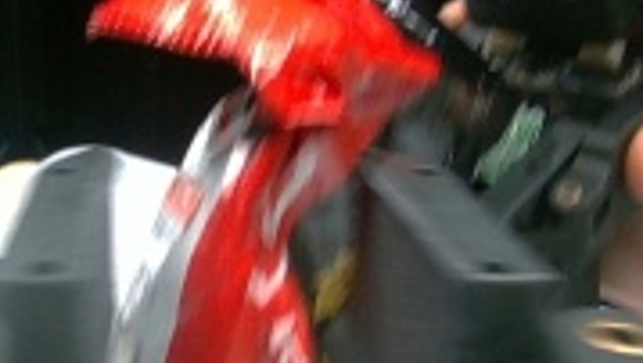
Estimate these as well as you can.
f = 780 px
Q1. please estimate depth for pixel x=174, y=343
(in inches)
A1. 3.9 in

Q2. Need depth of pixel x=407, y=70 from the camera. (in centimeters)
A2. 12.9 cm

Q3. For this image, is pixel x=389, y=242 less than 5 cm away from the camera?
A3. nope

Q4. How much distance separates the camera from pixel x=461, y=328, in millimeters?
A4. 85 mm

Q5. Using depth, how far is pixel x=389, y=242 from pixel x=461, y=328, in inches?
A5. 0.8 in

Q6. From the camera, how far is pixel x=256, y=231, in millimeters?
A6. 101 mm

